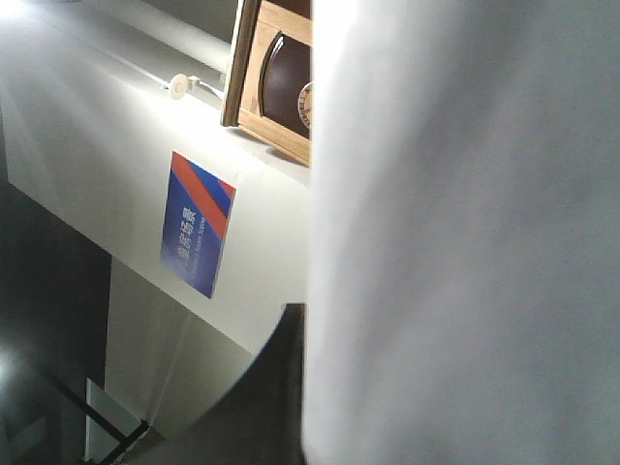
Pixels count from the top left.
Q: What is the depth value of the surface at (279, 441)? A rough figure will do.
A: 0.08 metres.
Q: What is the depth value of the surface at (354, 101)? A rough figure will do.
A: 0.07 metres.
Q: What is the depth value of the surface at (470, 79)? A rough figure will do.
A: 0.06 metres.
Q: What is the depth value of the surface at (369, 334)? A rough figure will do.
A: 0.08 metres.
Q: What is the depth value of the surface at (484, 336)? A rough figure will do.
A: 0.07 metres.
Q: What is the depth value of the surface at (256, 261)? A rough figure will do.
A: 1.79 metres.
